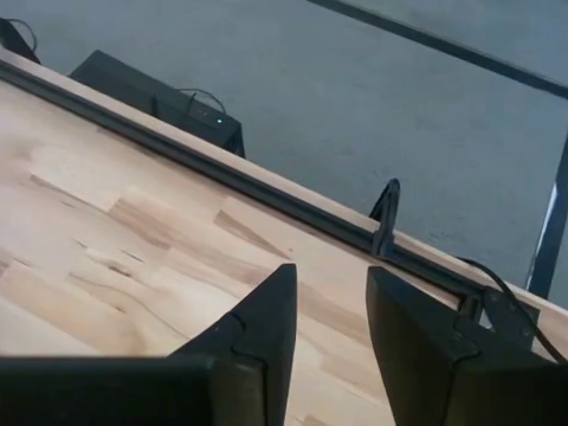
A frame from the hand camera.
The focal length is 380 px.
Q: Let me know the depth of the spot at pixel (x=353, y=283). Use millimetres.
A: 441mm
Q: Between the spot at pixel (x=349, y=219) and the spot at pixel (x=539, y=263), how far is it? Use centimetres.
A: 127.3cm
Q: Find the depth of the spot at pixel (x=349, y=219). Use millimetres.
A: 465mm
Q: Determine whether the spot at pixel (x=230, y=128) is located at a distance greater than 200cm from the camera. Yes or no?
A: no
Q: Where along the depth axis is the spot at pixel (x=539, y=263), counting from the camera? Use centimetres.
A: 138.4cm
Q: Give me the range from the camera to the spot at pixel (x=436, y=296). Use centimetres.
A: 43.7cm
